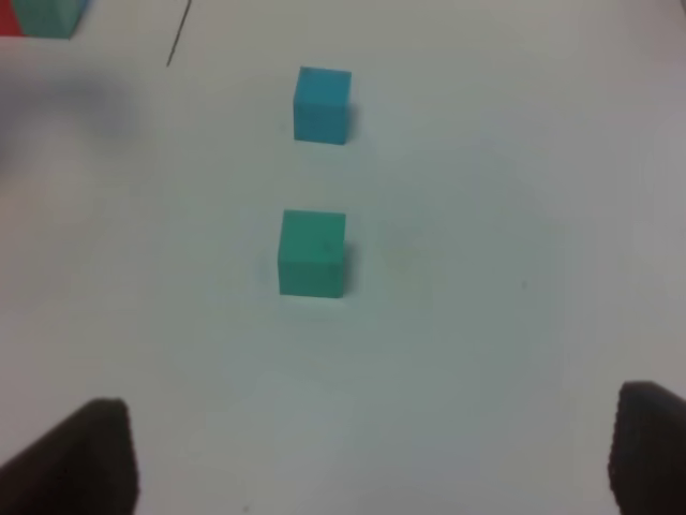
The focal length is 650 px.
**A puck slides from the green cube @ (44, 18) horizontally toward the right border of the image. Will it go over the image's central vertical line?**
yes

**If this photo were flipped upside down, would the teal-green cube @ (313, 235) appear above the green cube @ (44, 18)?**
yes

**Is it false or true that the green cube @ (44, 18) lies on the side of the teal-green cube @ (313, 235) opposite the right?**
true

